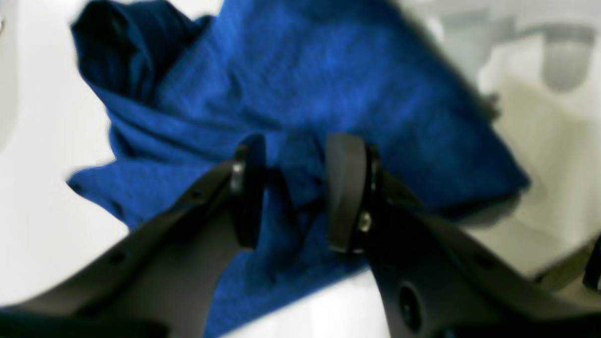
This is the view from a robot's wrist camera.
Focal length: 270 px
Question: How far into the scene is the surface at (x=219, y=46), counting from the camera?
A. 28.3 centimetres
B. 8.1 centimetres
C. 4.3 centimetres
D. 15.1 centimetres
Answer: D.

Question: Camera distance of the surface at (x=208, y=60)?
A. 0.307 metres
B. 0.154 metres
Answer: B.

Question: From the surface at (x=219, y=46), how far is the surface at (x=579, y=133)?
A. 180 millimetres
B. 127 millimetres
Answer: A.

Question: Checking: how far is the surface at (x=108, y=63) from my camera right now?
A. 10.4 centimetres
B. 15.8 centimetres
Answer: B.

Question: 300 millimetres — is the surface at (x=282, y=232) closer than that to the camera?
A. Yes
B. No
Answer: A.

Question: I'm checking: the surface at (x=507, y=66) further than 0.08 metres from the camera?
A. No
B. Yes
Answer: B.

